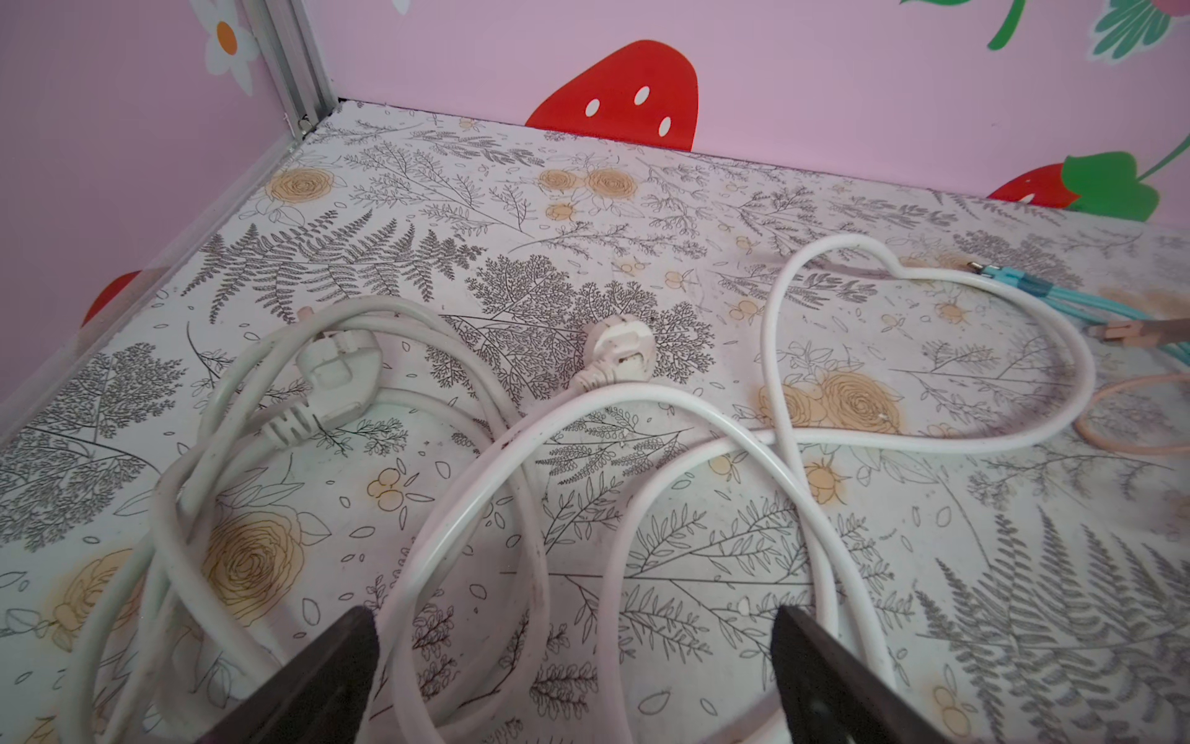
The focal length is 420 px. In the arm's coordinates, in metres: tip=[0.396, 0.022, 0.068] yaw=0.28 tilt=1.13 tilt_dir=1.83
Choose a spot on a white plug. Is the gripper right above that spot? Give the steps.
White plug: pixel (621, 342)
Going straight down, the gripper lands at: (563, 668)
Gap right in the picture ≈ 0.023 m
Gap up in the picture ≈ 0.111 m
Picture right, in the arm's axes = (cos(yaw), sin(yaw)) = (cos(0.28), sin(0.28)) = (0.961, 0.276)
Picture up, in the arm's axes = (-sin(yaw), cos(yaw)) = (-0.276, 0.961)
Move = gap right · picture right + gap up · picture up = 0.023 · (0.961, 0.276) + 0.111 · (-0.276, 0.961) = (-0.009, 0.113) m
Target = tip + move = (0.396, 0.022) + (-0.009, 0.113) = (0.387, 0.135) m
Distance to move = √((-0.009)² + 0.113²) = 0.113 m
Lined up (within 0.02 m)? 0.113 ≥ 0.02, so no
